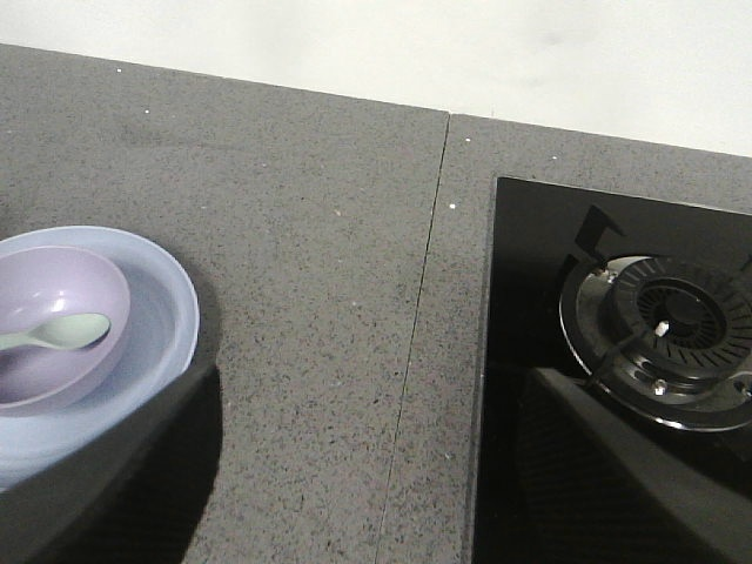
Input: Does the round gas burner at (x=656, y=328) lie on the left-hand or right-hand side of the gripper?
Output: right
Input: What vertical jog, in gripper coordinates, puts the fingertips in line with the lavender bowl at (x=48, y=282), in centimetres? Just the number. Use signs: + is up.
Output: -10.6
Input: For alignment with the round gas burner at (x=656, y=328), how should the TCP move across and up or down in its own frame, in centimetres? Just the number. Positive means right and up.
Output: (22.2, -14.1)
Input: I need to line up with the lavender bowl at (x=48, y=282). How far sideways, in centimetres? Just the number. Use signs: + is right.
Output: -25.1
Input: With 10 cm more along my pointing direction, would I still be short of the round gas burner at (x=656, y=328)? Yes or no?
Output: yes
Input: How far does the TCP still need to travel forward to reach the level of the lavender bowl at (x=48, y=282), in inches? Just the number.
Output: 12.7
